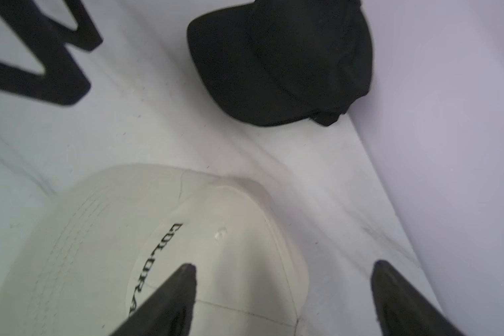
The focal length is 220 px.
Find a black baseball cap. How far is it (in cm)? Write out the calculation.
Position in the image: (283, 52)
Edge pixels: (215, 101), (361, 11)
Size in pixels = √((361 − 215)² + (101 − 11)²) = 172 px
Real size ≈ 20.7 cm
Distance = focal length × real size / size in pixels = 220 × 20.7 / 172 = 26.5 cm
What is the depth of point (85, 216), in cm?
20.0
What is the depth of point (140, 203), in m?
0.22
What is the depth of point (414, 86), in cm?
32.7
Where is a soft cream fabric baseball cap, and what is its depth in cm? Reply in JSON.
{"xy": [143, 219], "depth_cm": 21.7}
